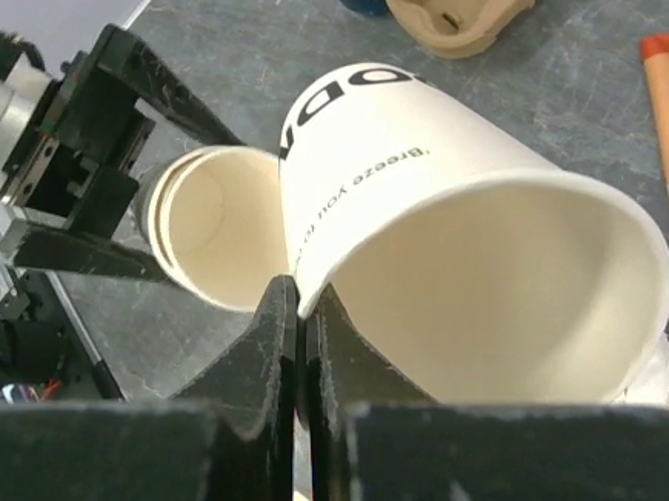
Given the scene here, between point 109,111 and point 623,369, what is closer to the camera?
point 623,369

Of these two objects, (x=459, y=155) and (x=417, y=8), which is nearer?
(x=459, y=155)

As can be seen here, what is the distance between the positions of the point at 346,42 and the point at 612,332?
451mm

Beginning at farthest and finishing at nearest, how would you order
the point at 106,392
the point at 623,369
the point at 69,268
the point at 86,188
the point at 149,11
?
the point at 149,11
the point at 106,392
the point at 86,188
the point at 69,268
the point at 623,369

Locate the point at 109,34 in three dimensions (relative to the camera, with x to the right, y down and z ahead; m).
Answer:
(-0.104, -0.100, 0.268)

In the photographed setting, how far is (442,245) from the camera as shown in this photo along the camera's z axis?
17.2cm

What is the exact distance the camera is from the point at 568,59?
0.46 metres

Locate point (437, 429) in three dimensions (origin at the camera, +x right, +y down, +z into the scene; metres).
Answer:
(0.006, 0.010, 0.035)

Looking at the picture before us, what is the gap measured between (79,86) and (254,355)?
22.2cm

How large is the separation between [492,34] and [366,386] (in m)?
0.41

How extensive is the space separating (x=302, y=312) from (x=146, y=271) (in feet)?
0.71

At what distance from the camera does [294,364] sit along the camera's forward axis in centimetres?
9.4

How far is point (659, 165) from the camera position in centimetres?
41.8

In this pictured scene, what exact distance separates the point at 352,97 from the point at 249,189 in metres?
0.17

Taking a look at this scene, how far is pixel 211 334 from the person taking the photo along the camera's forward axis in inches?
21.61

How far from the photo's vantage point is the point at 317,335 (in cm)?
10.8

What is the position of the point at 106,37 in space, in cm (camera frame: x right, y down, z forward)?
(-10.5, -9.9, 26.8)

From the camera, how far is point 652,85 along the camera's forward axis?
418 millimetres

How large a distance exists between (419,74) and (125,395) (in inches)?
15.91

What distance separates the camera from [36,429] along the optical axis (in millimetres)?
34

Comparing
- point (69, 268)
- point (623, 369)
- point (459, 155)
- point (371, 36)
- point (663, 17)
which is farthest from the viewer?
point (371, 36)

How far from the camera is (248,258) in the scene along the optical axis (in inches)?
12.76

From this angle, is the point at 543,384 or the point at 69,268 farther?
the point at 69,268
